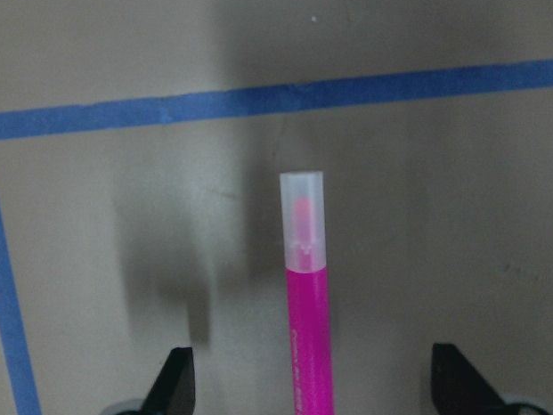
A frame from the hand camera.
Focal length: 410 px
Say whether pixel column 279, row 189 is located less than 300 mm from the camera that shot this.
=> Yes.
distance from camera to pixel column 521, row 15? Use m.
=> 0.150 m.
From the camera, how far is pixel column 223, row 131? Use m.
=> 0.156 m.
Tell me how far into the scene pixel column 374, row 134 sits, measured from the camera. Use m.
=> 0.156 m.
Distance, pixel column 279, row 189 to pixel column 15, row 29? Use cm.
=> 11.1 cm.
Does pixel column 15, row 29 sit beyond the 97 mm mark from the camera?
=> Yes.
